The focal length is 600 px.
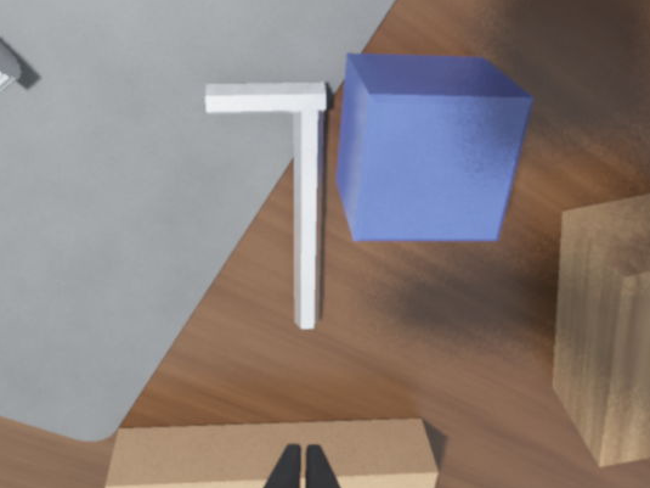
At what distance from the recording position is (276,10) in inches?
6.21

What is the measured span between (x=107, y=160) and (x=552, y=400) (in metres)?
0.200

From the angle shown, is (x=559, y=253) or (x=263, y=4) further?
(x=559, y=253)

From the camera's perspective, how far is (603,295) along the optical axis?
18.5cm

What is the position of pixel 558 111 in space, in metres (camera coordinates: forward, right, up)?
(0.184, 0.071, 0.040)

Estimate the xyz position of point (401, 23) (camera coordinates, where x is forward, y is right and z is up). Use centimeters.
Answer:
(16.5, 2.1, 6.1)

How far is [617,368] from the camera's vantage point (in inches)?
7.41

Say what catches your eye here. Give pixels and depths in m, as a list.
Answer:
- block (629, 326): 0.179 m
- box (241, 460): 0.225 m
- hex key (305, 170): 0.175 m
- cube (428, 146): 0.141 m

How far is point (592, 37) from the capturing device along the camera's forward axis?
0.173 m

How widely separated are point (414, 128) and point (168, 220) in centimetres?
8.8

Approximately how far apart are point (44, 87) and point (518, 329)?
0.182 meters

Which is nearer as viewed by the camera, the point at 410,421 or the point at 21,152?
the point at 21,152

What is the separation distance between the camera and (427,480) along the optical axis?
0.228 meters

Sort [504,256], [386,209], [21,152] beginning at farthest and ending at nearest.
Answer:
[504,256]
[21,152]
[386,209]

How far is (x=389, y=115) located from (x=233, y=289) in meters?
0.095

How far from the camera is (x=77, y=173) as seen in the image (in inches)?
6.91

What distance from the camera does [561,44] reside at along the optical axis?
0.173 meters

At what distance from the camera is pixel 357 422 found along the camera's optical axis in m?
0.245
